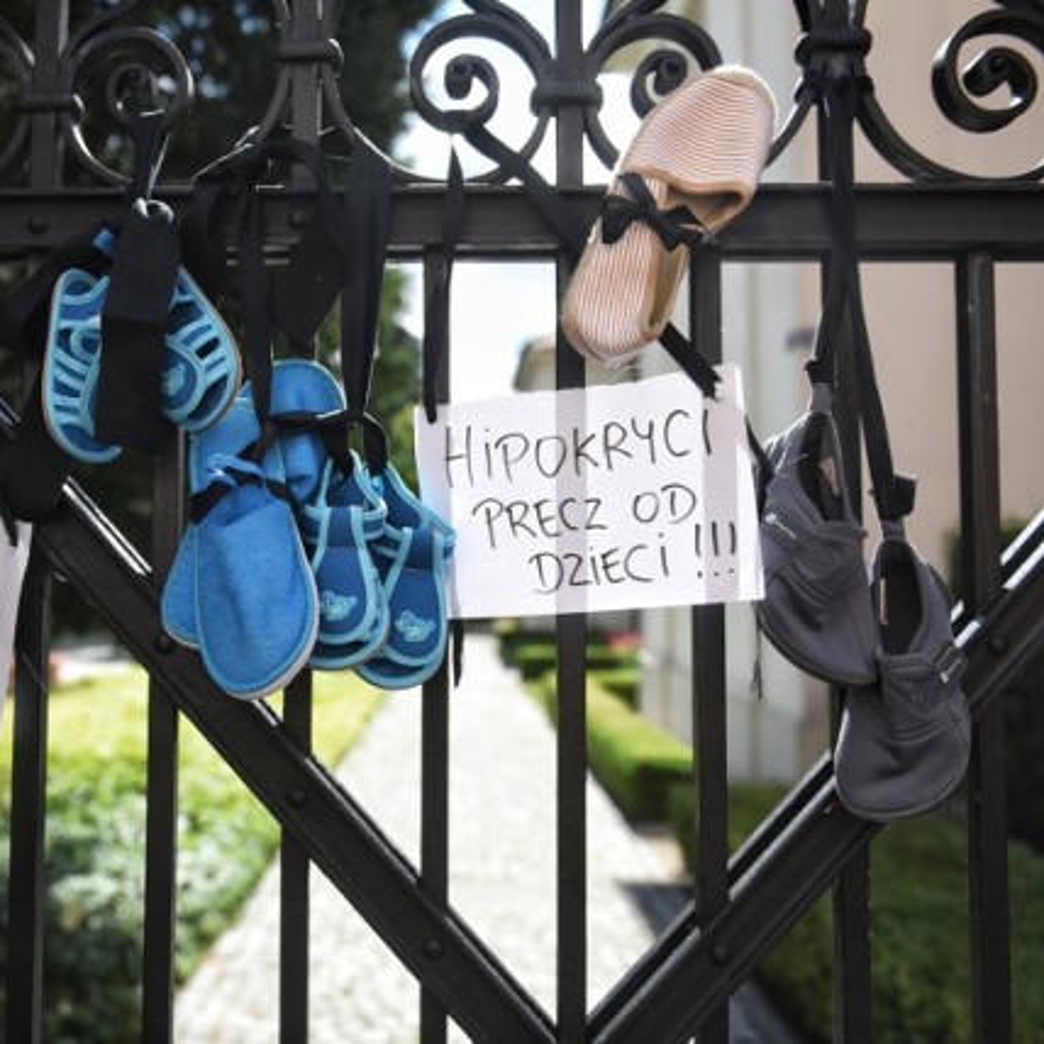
The grey sneaker at <815, 557> has a depth from the camera of 1024 mm.
From the lens, the hanging shoe at <667, 208> is about 1044 mm away.
In this image, the depth of the blue slipper at <198, 484> is roughly 1040 mm.
The camera depth at the black bow on shoe at <650, 215> is 1018 mm.
